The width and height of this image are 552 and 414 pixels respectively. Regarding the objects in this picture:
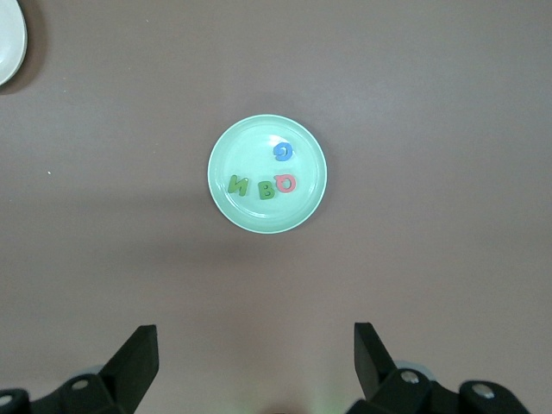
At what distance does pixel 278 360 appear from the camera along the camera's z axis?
64.5 cm

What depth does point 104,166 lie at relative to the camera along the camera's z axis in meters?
0.58

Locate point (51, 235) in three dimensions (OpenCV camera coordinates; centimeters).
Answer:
(-41.7, 5.1, 60.9)

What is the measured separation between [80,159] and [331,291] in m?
0.51

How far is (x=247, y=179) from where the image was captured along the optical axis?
1.892 ft

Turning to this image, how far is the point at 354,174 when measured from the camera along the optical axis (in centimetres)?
57.4

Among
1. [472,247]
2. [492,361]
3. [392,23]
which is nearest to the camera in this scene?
[392,23]

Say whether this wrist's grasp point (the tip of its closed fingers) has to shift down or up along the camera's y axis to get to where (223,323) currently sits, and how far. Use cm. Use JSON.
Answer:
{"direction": "down", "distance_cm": 15.8}

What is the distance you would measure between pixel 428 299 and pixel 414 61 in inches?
16.45

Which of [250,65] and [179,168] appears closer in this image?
[250,65]

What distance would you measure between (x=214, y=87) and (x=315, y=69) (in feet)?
0.55

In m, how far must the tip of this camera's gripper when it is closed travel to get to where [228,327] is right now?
0.51

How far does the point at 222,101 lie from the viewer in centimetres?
55.6

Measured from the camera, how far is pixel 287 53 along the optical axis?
540mm

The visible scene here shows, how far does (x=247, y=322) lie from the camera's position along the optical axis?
2.068 ft

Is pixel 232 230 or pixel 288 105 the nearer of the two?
pixel 288 105

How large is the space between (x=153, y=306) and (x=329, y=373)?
0.36 meters

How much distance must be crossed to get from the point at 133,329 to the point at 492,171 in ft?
2.35

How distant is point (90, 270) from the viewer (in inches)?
24.39

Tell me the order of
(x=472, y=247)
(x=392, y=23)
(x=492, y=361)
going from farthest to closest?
(x=492, y=361)
(x=472, y=247)
(x=392, y=23)

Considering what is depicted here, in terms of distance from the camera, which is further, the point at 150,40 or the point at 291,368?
the point at 291,368

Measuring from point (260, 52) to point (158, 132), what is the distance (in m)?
0.22

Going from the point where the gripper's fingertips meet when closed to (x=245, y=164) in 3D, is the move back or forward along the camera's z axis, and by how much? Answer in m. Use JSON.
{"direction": "forward", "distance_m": 0.409}

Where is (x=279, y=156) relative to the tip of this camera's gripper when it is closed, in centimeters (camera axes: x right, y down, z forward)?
(1.3, -14.8, 40.4)

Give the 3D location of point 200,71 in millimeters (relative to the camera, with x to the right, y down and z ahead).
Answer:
(-128, -226, 548)

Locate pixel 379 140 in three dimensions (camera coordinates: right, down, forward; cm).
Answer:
(17.1, -11.5, 56.2)

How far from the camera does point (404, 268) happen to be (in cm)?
60.3
